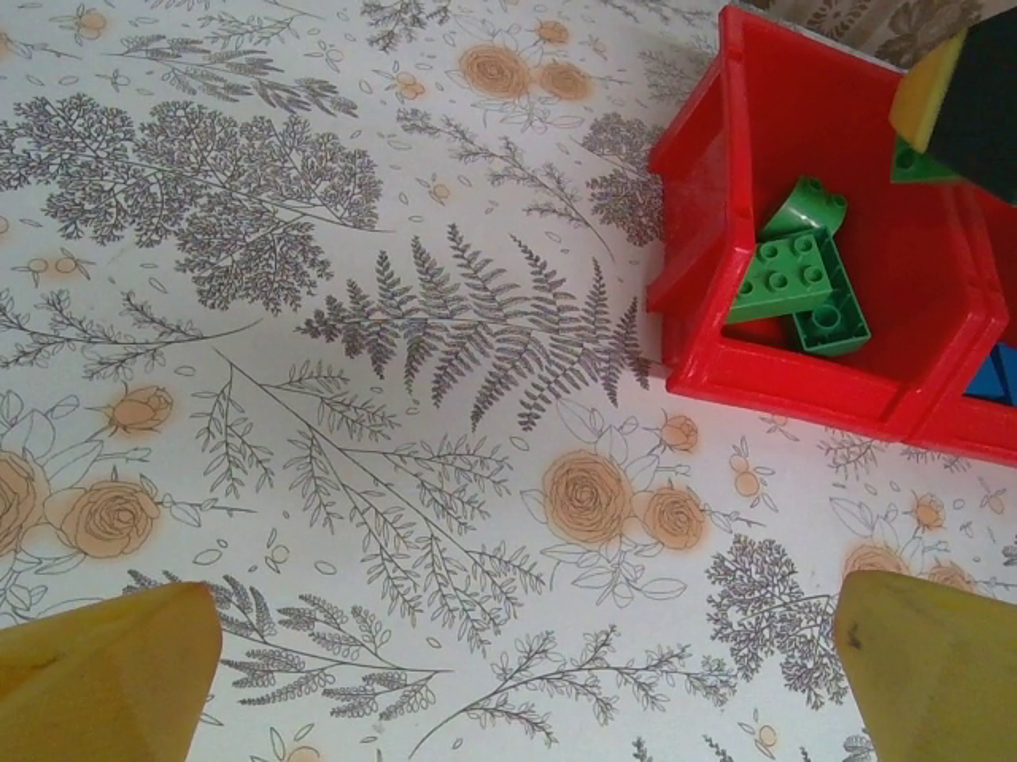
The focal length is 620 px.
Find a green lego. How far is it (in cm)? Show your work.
Position in the image: (785, 281)
Edge pixels: (764, 244), (782, 315)
Size in pixels = √((782 - 764)² + (315 - 244)²) = 73 px
Real size ≈ 3.5 cm
Depth = focal length · real size / size in pixels = 620 · 3.5 / 73 = 29.7 cm
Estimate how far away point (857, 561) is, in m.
0.286
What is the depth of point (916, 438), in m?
0.284
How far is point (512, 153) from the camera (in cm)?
32.3
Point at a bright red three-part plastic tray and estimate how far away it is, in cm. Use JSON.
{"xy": [785, 107], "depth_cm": 32.0}
